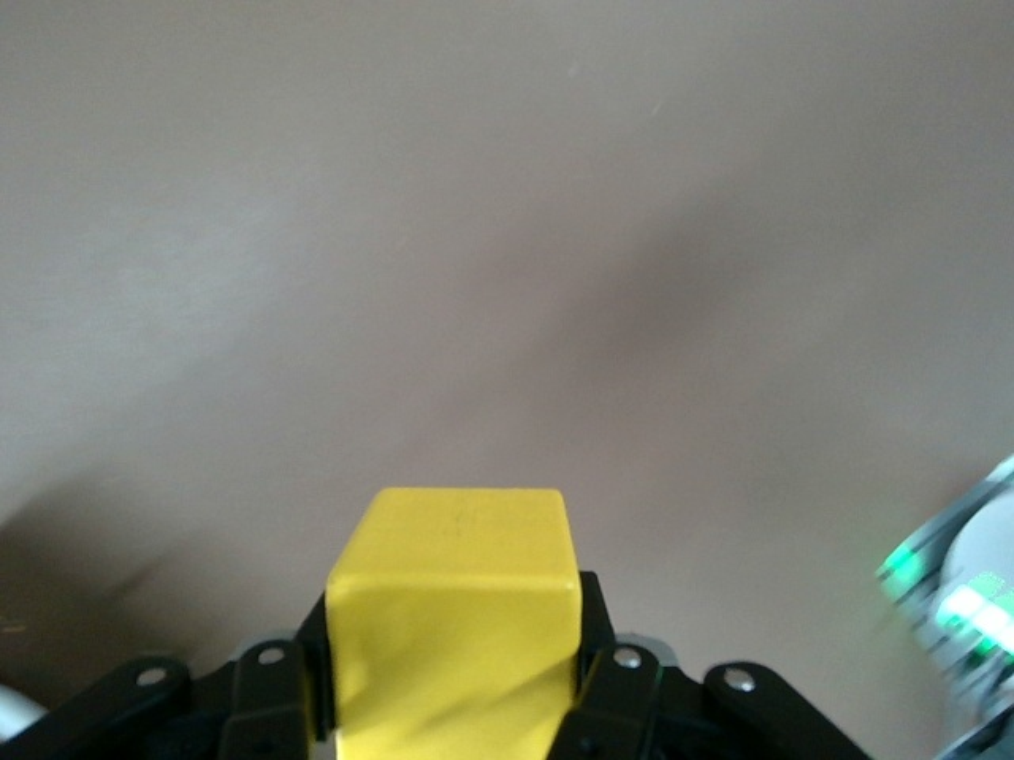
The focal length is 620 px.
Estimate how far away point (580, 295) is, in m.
0.467
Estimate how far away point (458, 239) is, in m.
0.443
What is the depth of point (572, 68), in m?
0.427
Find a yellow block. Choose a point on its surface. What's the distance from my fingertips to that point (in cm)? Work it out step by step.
Where the fingertips would meet: at (470, 605), depth ≈ 16.4 cm
Yellow block: at (452, 600), depth ≈ 12.4 cm
Ahead = object depth - fingertip depth = 12.4 - 16.4 = -4.0 cm
Right of the fingertips ≈ -0.1 cm
Down from the fingertips ≈ -1.5 cm
Total distance = √(ahead² + right² + down²) = √((-4.0)² + (-0.1)² + (-1.5)²) = 4.3 cm
